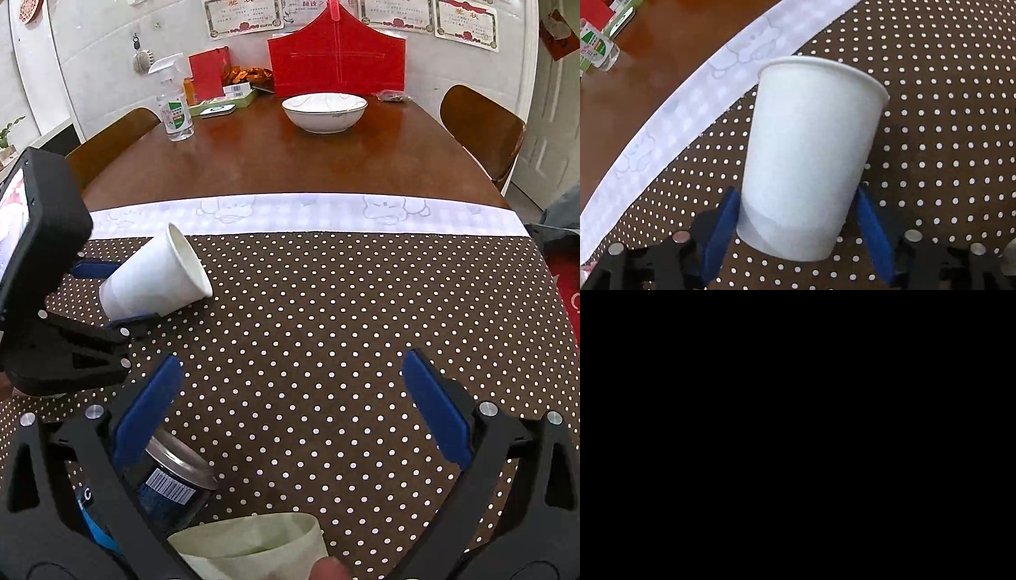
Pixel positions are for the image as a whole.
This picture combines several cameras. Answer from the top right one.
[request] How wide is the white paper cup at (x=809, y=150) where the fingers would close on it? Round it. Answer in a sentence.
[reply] Width-wise, the white paper cup at (x=809, y=150) comes in at 2 inches.
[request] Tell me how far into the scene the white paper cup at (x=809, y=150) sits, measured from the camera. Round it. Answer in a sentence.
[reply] The estimated depth of the white paper cup at (x=809, y=150) from the camera is 4 inches.
